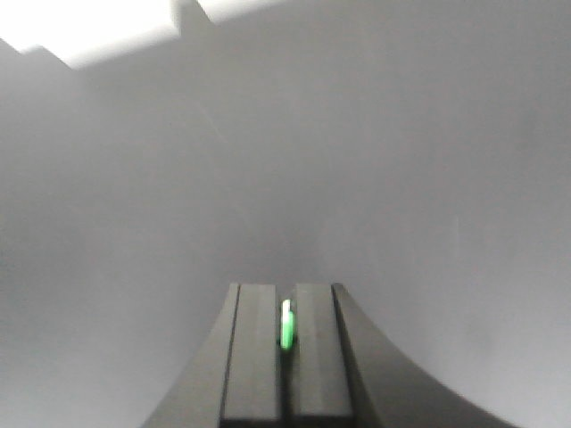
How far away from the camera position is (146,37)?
0.435 m

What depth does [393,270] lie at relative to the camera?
29.6 centimetres

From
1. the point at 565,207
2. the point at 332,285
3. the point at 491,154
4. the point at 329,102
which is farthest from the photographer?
the point at 329,102

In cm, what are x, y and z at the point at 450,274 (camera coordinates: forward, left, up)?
(28.3, -10.6, -4.9)

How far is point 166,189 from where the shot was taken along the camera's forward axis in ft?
1.282

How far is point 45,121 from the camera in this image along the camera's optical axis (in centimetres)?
47.9

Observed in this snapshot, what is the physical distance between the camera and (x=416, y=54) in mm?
371

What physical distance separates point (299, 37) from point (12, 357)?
0.370 metres

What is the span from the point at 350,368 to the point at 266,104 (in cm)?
34.1

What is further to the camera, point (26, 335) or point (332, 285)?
point (26, 335)

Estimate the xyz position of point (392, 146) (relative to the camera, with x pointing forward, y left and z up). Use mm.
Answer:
(339, -83, 40)

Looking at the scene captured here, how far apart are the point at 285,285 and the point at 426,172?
131 mm

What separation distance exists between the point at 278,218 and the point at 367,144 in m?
0.090

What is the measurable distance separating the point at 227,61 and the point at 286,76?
0.071 meters

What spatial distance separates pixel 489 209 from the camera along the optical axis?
0.294 metres

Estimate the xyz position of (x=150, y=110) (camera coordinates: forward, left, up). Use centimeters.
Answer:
(44.3, 13.4, 8.8)

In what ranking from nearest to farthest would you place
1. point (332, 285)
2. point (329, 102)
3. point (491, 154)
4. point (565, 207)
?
1. point (332, 285)
2. point (565, 207)
3. point (491, 154)
4. point (329, 102)

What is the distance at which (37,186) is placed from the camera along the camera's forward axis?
442 millimetres

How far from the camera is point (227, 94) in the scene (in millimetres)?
420

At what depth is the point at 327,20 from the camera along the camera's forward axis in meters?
0.421

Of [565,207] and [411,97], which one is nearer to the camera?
[565,207]

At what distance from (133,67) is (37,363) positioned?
297 mm

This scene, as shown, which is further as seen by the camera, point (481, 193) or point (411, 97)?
point (411, 97)
